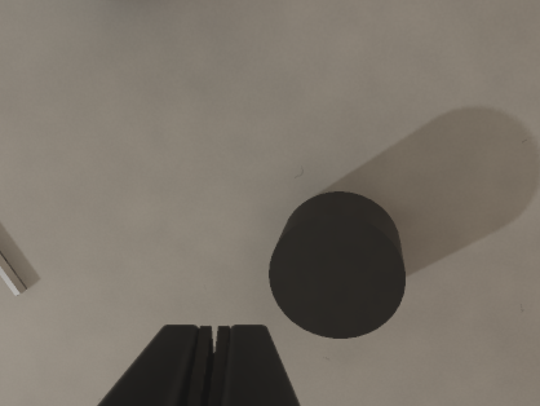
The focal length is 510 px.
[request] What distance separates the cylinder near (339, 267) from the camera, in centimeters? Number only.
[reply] 13.6
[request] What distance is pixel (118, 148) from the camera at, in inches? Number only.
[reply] 6.4
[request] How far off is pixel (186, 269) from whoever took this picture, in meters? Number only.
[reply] 0.170
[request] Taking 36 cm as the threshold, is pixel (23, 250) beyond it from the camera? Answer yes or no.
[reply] No.
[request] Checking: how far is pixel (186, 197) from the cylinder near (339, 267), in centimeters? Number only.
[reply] 5.6
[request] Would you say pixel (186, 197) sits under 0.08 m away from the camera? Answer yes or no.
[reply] No.
